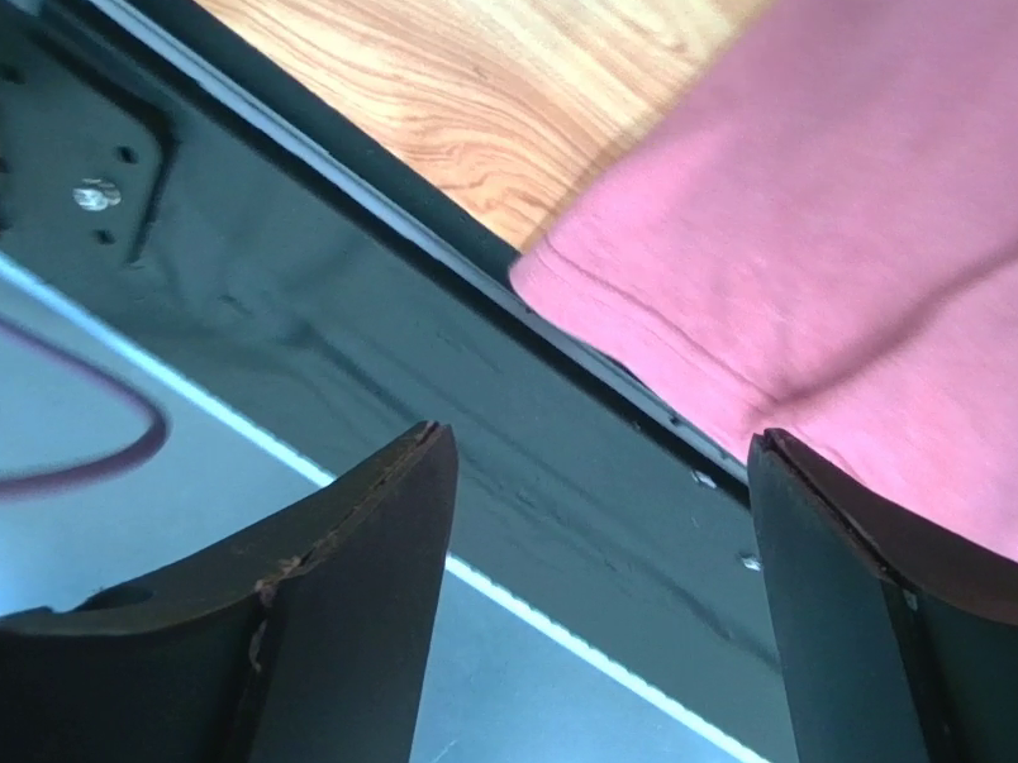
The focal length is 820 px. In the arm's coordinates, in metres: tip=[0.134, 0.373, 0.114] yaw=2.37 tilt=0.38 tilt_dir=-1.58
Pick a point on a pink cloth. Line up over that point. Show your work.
Pink cloth: at (1002, 239)
Spot straight below the gripper: (693, 211)
Gap right in the image: about 0.079 m
Gap up in the image: about 0.000 m
Image right, in the arm's axes = (cos(yaw), sin(yaw)) = (cos(2.37), sin(2.37)) = (-0.717, 0.697)
Image up, in the arm's axes = (-sin(yaw), cos(yaw)) = (-0.697, -0.717)
Move = gap right * image right + gap up * image up = 0.079 * (-0.717, 0.697) + 0.000 * (-0.697, -0.717) = (-0.057, 0.055) m
Goal = tip + move = (0.134, 0.373) + (-0.057, 0.055) = (0.077, 0.428) m
Distance to move = sqrt((-0.057)^2 + 0.055^2) = 0.079 m
Lined up before the move (within 0.02 m)? 0.079 >= 0.02, so no
